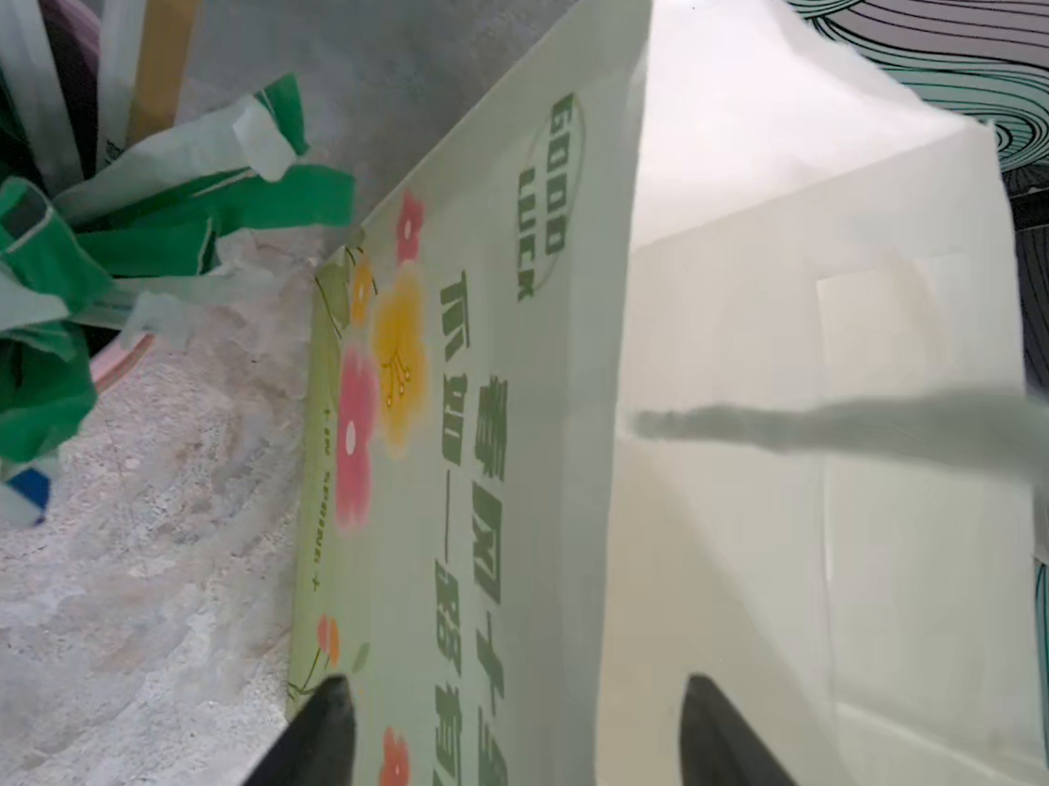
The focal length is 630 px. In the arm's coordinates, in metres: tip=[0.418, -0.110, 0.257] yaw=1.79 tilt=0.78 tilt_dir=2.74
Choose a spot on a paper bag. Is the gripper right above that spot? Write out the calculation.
Paper bag: pixel (835, 258)
Where the gripper would land: (512, 709)
Error right in the picture ≈ 0.118 m
Error up in the picture ≈ 0.085 m
Picture right, in the arm's axes = (cos(yaw), sin(yaw)) = (cos(1.79), sin(1.79)) = (-0.217, 0.976)
Picture up, in the arm's axes = (-sin(yaw), cos(yaw)) = (-0.976, -0.217)
Move = error right × picture right + error up × picture up = 0.118 × (-0.217, 0.976) + 0.085 × (-0.976, -0.217) = (-0.109, 0.097) m
Target = tip + move = (0.418, -0.110) + (-0.109, 0.097) = (0.309, -0.013) m
Distance to move = √((-0.109)² + 0.097²) = 0.146 m
Lined up (within 0.02 m)? 0.146 ≥ 0.02, so no
